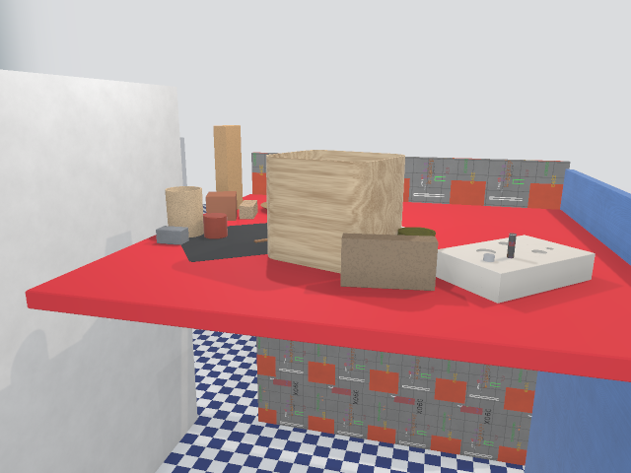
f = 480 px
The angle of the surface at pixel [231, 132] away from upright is 0°.
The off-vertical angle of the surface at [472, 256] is 89°.
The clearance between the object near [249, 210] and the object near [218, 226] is 5.8 inches.
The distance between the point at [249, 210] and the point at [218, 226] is 7.8 inches.
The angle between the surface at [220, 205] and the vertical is 0°.
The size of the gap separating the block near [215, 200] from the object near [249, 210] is 0.3 inches.
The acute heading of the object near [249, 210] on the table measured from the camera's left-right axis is 89°.
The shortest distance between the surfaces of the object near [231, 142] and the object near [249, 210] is 1.3 inches.
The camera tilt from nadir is 75°.
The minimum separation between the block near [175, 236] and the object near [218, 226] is 1.5 inches.
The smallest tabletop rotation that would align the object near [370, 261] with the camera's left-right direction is 7°.
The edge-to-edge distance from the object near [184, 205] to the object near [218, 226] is 0.3 inches.
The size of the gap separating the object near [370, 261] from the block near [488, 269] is 1.0 inches.
